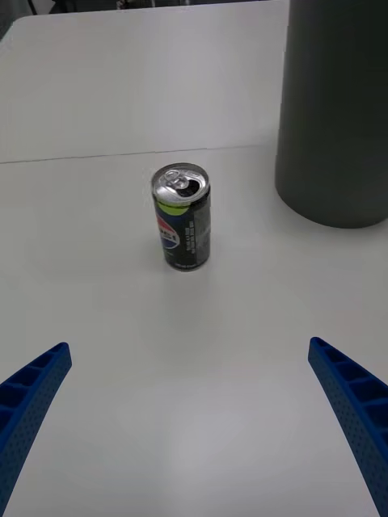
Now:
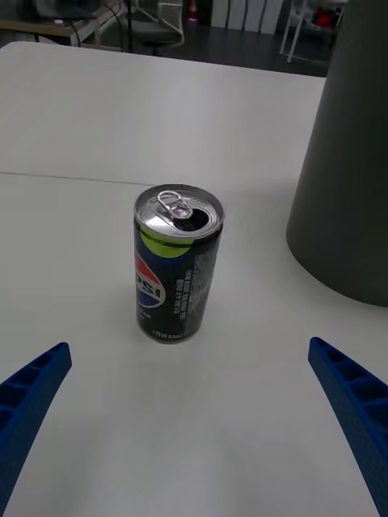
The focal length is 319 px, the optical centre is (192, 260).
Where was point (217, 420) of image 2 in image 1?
[222, 314]
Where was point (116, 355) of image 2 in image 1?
[154, 282]
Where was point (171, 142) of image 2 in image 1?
[174, 106]
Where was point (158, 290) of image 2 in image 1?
[173, 236]
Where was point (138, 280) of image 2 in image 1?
[161, 231]
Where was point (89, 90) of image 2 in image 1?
[94, 62]
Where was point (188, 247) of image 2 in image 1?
[188, 207]
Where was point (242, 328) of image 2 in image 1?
[239, 255]
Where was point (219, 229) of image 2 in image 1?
[207, 191]
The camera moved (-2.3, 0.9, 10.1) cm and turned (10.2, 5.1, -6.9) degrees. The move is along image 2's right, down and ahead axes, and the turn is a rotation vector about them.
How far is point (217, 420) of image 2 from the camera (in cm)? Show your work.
Match in image 1: (222, 314)
Lens distortion: small
Corrected for the turn = (222, 314) rotated by (-10.2, -5.1, 6.9) degrees = (184, 376)
Parallax in y = 376 − 420 = -44 px
Pixels from centre = 376 − 260 = 116 px
Depth = (focal length × move down − pixels from centre × move ahead) / parallax = (319 × 0.9 − 116 × 10.1) / (-44) = (287.1 − 1171.6) / (-44) = -884.5 / (-44) = 20.1 cm
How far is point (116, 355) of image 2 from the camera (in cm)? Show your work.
Match in image 1: (154, 282)
Lens distortion: small
Corrected for the turn = (154, 282) rotated by (-10.2, -5.1, 6.9) degrees = (117, 334)
Parallax in y = 334 − 355 = -21 px
Pixels from centre = 334 − 260 = 74 px
Depth = (focal length × move down − pixels from centre × move ahead) / parallax = (319 × 0.9 − 74 × 10.1) / (-21) = (287.1 − 747.4) / (-21) = -460.3 / (-21) = 21.9 cm
